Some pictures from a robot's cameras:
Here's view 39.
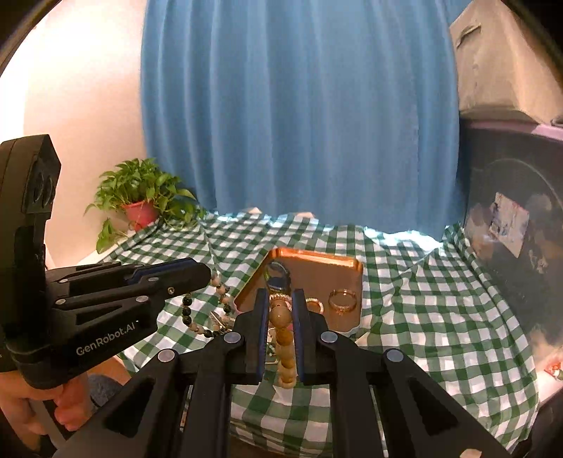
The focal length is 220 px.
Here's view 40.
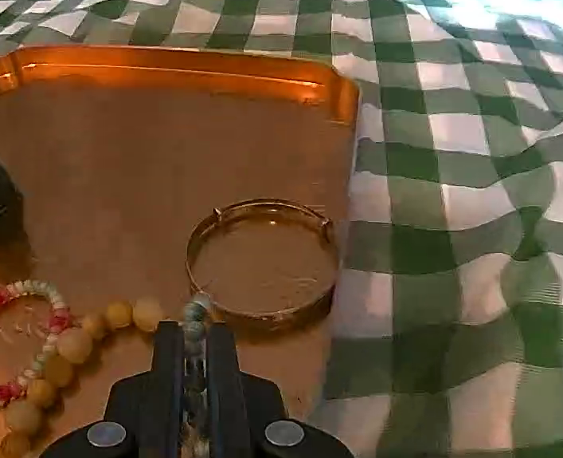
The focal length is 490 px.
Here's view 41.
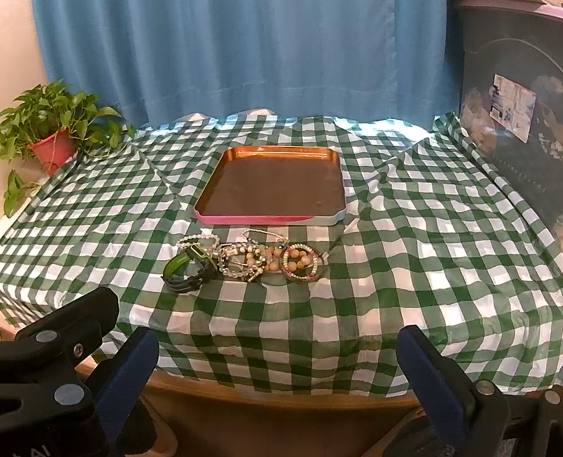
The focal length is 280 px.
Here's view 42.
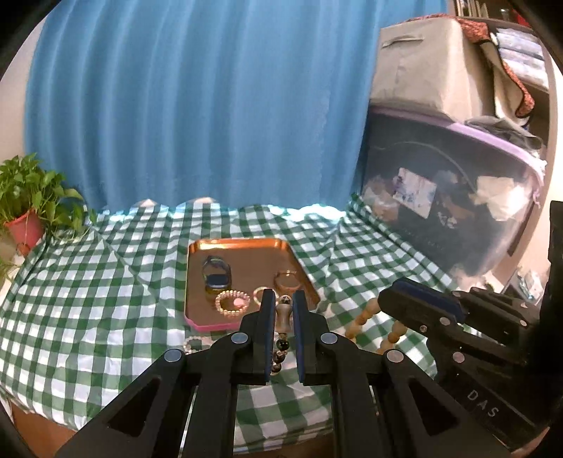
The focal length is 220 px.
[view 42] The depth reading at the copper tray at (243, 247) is 54 centimeters.
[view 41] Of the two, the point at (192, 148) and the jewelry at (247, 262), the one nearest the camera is the jewelry at (247, 262).
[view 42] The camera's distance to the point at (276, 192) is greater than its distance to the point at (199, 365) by 63 centimeters.
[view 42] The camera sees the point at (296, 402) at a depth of 24 centimeters.
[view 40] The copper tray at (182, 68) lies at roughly 29 centimeters from the camera.
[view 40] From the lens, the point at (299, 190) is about 23 centimeters away.
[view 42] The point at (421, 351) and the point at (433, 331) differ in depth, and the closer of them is the point at (433, 331).
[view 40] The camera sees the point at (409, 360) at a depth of 16 centimeters.
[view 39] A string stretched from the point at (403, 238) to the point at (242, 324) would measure 72 centimeters.
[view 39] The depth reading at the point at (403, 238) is 65 centimeters.
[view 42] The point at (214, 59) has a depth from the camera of 44 centimeters.
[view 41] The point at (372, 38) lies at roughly 56 centimeters from the camera.
